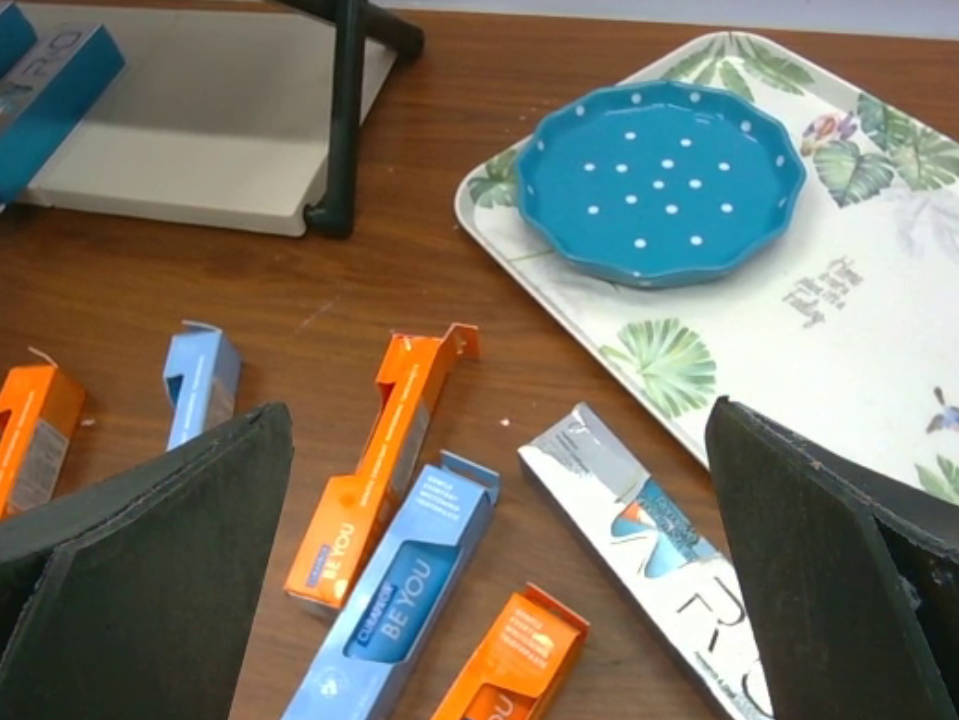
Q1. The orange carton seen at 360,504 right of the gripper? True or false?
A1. false

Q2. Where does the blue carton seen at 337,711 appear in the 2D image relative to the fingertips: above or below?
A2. below

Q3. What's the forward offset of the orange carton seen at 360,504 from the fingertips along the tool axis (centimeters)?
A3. approx. 9.1 cm

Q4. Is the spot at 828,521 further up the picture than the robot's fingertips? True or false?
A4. false

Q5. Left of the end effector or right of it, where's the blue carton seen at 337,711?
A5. left

